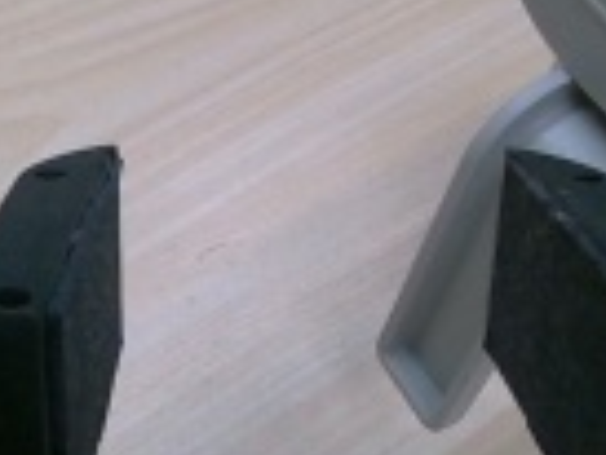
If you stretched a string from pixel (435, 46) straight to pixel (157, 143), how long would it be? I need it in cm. Approx. 9.4 cm.
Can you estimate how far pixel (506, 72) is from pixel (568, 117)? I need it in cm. Approx. 14.1 cm.
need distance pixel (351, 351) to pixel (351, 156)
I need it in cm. Approx. 6.1 cm.
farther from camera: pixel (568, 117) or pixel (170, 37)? Pixel (170, 37).
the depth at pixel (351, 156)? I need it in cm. Approx. 26.0 cm.
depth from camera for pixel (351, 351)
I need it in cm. Approx. 22.1 cm.
